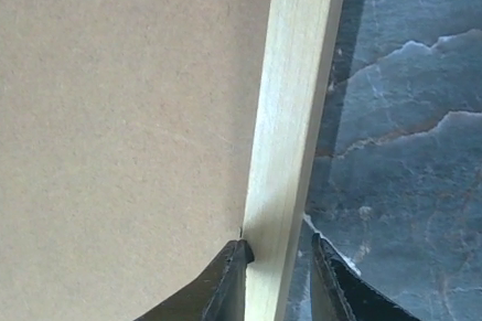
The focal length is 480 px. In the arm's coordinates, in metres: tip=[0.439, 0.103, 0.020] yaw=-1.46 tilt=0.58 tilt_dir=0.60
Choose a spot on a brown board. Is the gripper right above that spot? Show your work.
Brown board: pixel (40, 60)
Where the gripper would land: (284, 239)
Gap right in the image ≈ -0.091 m
Gap up in the image ≈ 0.052 m
Image right, in the arm's axes = (cos(yaw), sin(yaw)) = (cos(-1.46), sin(-1.46)) = (0.111, -0.994)
Image up, in the arm's axes = (-sin(yaw), cos(yaw)) = (0.994, 0.111)
Move = gap right × image right + gap up × image up = -0.091 × (0.111, -0.994) + 0.052 × (0.994, 0.111) = (0.042, 0.096) m
Target = tip + move = (0.439, 0.103) + (0.042, 0.096) = (0.481, 0.199) m
Length of the move = √(0.042² + 0.096²) = 0.105 m
Lined up (within 0.02 m)? 0.105 ≥ 0.02, so no
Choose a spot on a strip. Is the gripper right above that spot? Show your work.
Strip: pixel (297, 22)
Where the gripper would land: (284, 239)
Gap right in the image ≈ 0.003 m
Gap up in the image ≈ 0.066 m
Image right, in the arm's axes = (cos(yaw), sin(yaw)) = (cos(-1.46), sin(-1.46)) = (0.111, -0.994)
Image up, in the arm's axes = (-sin(yaw), cos(yaw)) = (0.994, 0.111)
Move = gap right × image right + gap up × image up = 0.003 × (0.111, -0.994) + 0.066 × (0.994, 0.111) = (0.066, 0.004) m
Target = tip + move = (0.439, 0.103) + (0.066, 0.004) = (0.505, 0.107) m
Length of the move = √(0.066² + 0.004²) = 0.066 m
Lined up (within 0.02 m)? 0.066 ≥ 0.02, so no
